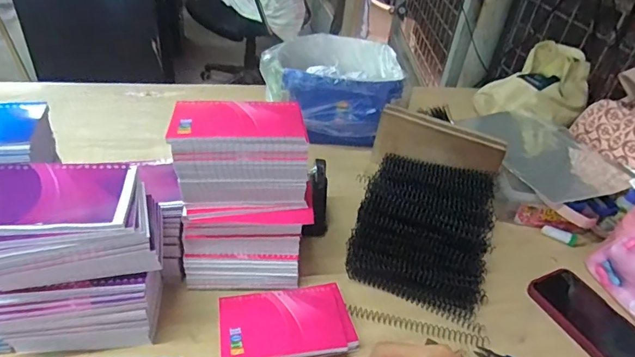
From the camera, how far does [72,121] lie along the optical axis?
743 mm

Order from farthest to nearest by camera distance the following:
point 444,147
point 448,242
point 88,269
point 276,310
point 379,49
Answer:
point 379,49, point 444,147, point 448,242, point 276,310, point 88,269

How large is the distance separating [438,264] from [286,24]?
248.2 cm

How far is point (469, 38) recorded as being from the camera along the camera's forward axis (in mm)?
1096

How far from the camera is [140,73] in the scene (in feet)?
7.725

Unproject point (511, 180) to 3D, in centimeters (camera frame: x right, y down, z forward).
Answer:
(30.3, 0.3, 66.5)

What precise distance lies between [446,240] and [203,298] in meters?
0.307

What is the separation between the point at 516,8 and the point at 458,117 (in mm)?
300

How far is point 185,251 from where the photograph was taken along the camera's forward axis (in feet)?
1.607

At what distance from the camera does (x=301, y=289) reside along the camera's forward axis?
0.502 m

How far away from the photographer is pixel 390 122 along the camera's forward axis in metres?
0.705

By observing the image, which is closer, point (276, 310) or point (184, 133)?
point (184, 133)

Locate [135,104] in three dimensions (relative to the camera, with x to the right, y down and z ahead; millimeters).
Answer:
(-356, -145, 833)

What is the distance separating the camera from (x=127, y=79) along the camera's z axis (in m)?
2.341

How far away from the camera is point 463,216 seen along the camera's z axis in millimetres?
560

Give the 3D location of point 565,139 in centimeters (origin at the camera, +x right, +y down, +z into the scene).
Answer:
(45.2, -7.1, 77.9)

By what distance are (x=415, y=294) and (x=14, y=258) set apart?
16.51 inches

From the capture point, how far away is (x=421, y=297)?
1.747 feet

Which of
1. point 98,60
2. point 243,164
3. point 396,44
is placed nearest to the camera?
point 243,164

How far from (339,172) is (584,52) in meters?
0.568

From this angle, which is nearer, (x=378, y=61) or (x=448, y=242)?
(x=448, y=242)

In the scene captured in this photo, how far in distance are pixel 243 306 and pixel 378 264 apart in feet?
0.583

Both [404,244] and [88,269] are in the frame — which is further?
[404,244]
